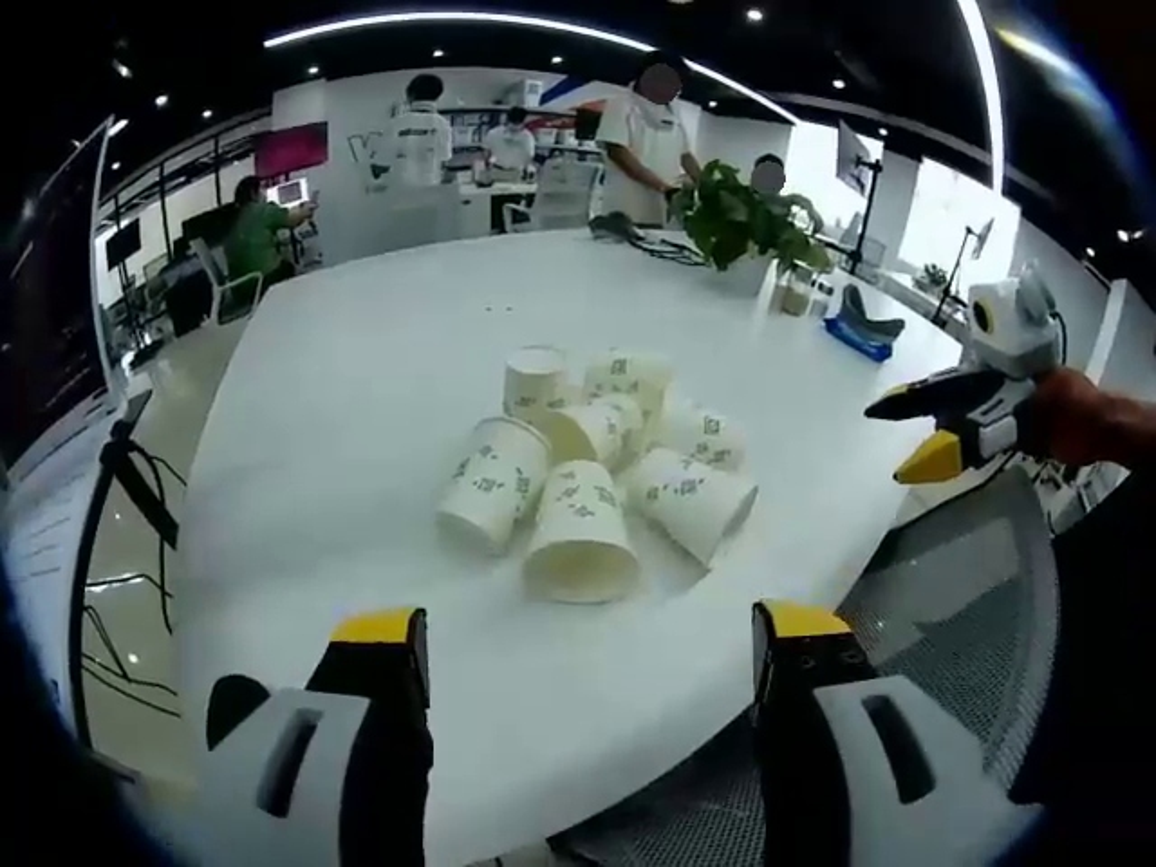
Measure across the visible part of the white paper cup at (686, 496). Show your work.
True size ≈ 5.5 cm
Edges: (662, 526), (710, 468)
Size in pixels = √((710 − 662)² + (526 − 468)²) = 75 px
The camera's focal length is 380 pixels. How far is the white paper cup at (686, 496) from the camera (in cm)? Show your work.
Depth = focal length × true size ÷ size in pixels = 380 × 5.5 ÷ 75 = 27.9 cm
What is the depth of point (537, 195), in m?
2.034
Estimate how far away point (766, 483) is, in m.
0.352
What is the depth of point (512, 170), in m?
2.922
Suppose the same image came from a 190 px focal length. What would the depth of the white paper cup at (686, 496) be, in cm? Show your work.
Depth = focal length × true size ÷ size in pixels = 190 × 5.5 ÷ 75 = 13.9 cm
